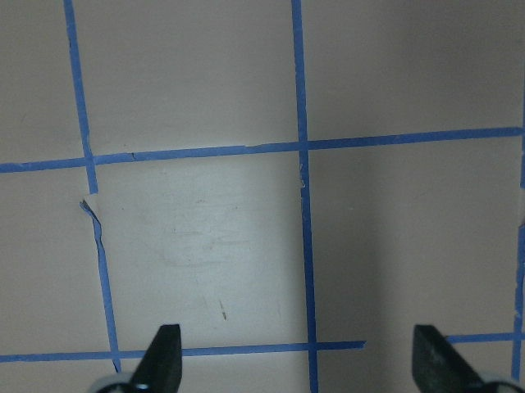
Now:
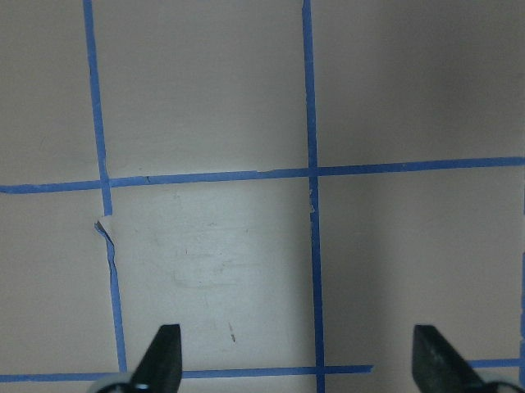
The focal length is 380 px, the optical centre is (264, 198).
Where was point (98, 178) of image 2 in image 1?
[81, 155]
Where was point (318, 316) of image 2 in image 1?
[310, 293]
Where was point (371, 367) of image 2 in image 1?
[364, 342]
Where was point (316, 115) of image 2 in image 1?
[305, 86]
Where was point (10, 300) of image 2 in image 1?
out of view
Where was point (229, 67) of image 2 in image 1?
[214, 36]
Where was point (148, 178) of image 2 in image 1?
[133, 155]
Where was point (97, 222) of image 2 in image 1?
[82, 201]
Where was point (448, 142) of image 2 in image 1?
[443, 112]
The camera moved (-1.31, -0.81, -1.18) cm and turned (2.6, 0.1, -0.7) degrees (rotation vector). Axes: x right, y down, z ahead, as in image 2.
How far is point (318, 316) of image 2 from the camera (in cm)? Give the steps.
Match in image 1: (310, 293)
Lens distortion: small
With the camera's turn undone = (310, 293) rotated by (-2.6, -0.1, 0.7) degrees = (309, 312)
Disparity in x = 309 - 318 = -9 px, too small to triangulate
Estimated depth ~ 45.4 cm
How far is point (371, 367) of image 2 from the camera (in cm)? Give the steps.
Match in image 1: (364, 342)
Lens distortion: small
With the camera's turn undone = (364, 342) rotated by (-2.6, -0.1, 0.7) degrees = (363, 363)
Disparity in x = 363 - 371 = -8 px, too small to triangulate
Estimated depth ~ 45.9 cm
